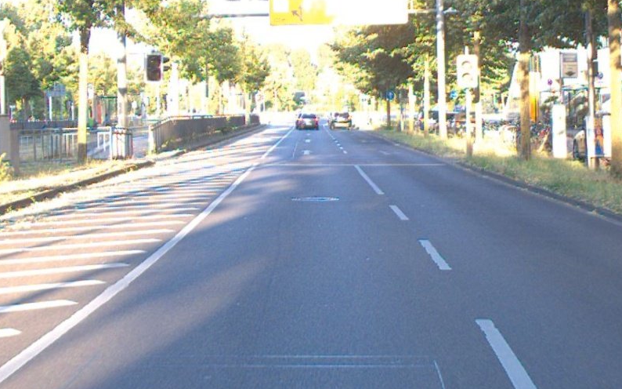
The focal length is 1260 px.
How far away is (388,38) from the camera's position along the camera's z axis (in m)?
65.0

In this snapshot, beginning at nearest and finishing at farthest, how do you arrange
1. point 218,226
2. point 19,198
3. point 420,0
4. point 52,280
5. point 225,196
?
1. point 52,280
2. point 218,226
3. point 19,198
4. point 225,196
5. point 420,0

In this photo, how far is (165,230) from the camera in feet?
54.5

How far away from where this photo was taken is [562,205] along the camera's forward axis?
799 inches

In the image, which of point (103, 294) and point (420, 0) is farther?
point (420, 0)

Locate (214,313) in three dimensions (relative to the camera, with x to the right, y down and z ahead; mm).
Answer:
(-714, 833, 9497)

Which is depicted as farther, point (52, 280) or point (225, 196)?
point (225, 196)

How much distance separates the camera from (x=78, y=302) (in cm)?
1028

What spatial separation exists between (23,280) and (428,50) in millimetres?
53570

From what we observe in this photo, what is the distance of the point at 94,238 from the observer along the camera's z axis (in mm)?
15480

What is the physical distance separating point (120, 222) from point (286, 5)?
41653 millimetres

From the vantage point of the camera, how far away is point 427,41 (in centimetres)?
6388

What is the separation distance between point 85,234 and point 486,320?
793cm

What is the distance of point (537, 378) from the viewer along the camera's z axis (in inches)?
285

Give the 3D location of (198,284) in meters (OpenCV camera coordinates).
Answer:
(-0.98, 0.74, 11.16)

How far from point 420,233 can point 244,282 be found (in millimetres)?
5048

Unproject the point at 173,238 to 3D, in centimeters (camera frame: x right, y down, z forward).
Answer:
(-164, 50, 1531)

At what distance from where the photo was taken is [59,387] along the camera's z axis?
7143 mm

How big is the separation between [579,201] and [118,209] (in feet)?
24.4

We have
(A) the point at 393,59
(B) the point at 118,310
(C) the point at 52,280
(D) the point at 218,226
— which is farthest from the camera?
(A) the point at 393,59

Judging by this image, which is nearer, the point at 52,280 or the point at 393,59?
the point at 52,280

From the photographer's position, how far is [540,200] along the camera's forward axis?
21.4m

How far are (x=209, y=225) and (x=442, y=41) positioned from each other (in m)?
48.0
